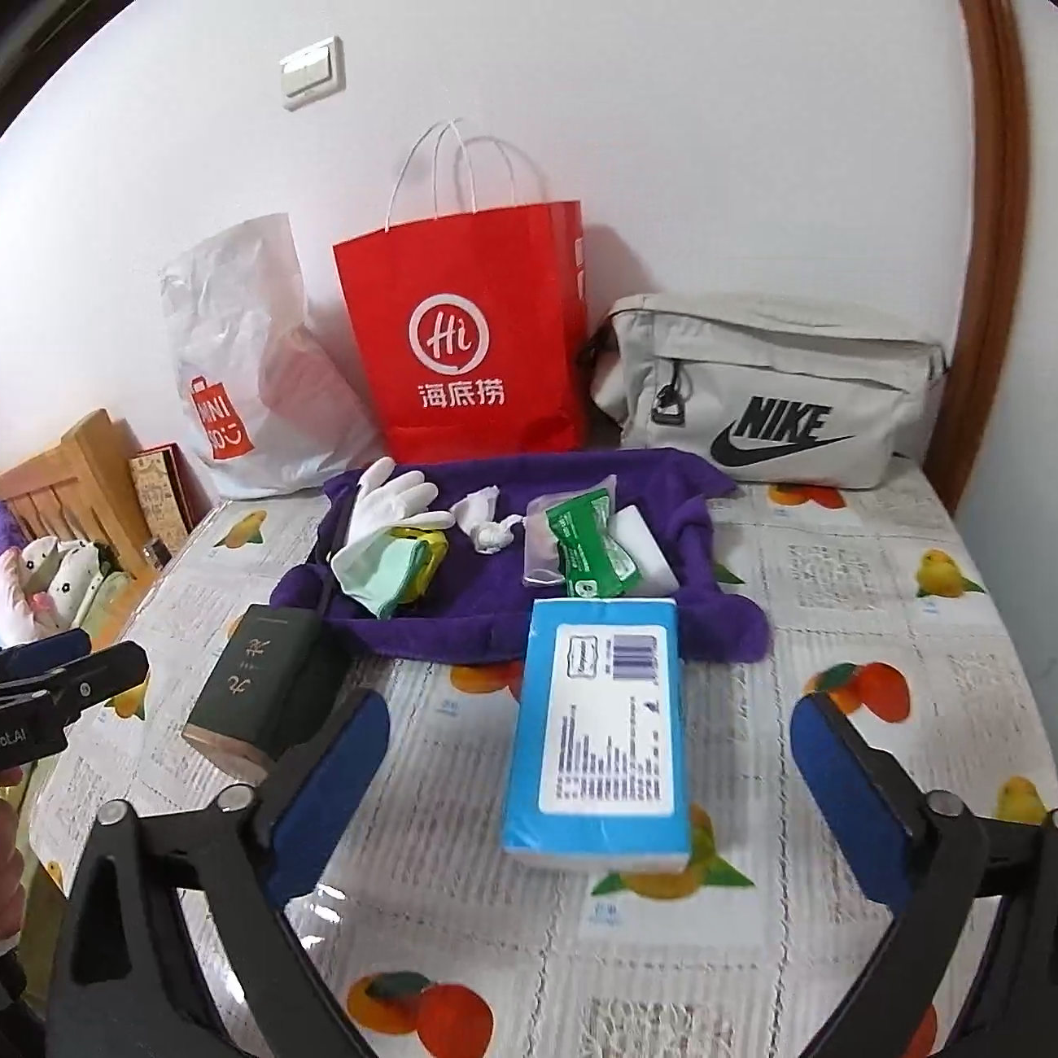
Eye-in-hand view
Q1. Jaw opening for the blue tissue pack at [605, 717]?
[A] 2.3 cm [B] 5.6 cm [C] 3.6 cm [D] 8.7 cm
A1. D

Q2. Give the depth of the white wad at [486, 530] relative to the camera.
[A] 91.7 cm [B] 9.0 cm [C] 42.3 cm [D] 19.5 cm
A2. C

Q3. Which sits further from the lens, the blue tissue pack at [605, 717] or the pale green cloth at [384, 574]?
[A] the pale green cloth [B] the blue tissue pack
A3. A

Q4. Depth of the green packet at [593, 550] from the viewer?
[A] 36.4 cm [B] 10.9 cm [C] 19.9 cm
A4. A

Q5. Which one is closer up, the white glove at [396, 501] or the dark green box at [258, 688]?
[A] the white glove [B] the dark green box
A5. B

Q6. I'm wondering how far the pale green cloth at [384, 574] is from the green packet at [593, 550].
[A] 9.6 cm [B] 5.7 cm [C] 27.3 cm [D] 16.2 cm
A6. D

